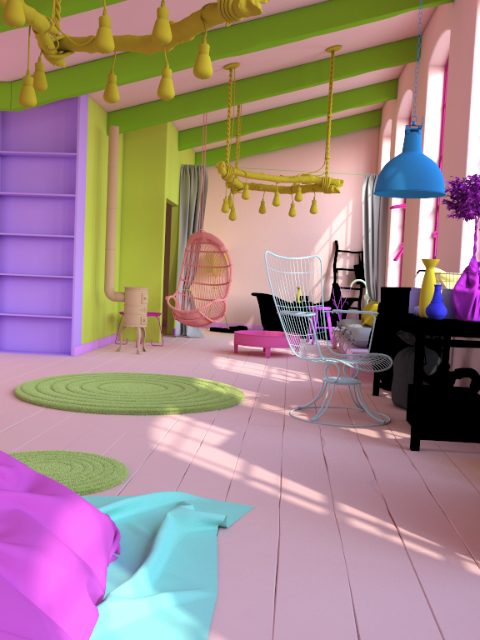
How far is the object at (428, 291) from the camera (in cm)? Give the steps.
Endpoints: (430, 258), (425, 317)
True size ≈ 38.7 cm
Apparent size = √((430 - 425)² + (317 - 258)²) = 59 px
Focal length ≈ 740 px
Depth = focal length × true size / apparent size = 740 × 38.7 / 59 = 485.4 cm
